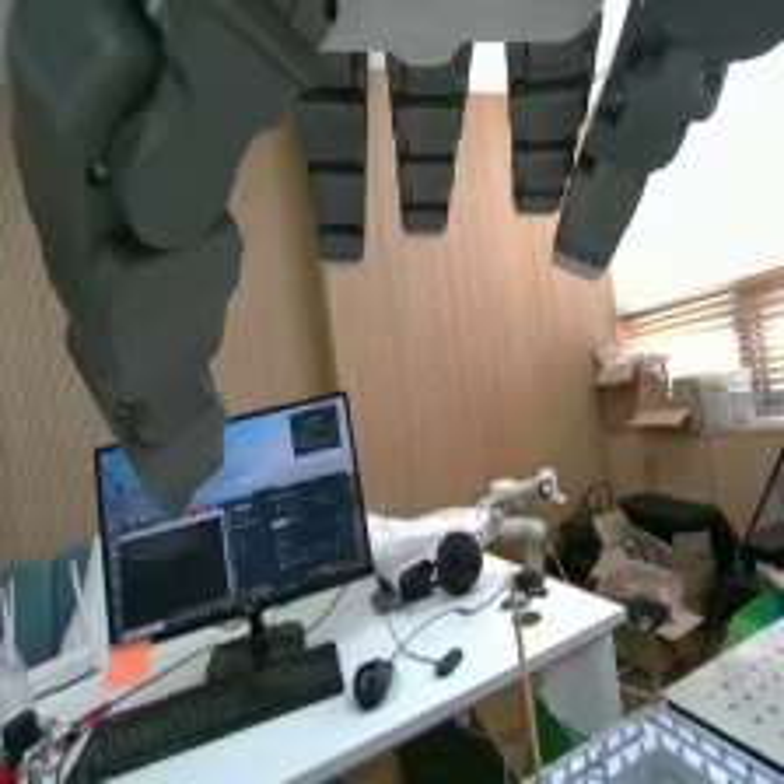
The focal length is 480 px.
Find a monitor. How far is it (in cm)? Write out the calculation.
Location: (281, 519)
Opposite edges: (107, 549), (359, 490)
Size in pixels = √((359 - 107)² + (549 - 490)²) = 259 px
Real size ≈ 52.6 cm
Depth = focal length · real size / size in pixels = 480 · 52.6 / 259 = 97.5 cm
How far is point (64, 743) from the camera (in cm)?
86.7
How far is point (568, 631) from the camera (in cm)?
86.1
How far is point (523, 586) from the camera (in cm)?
107.2
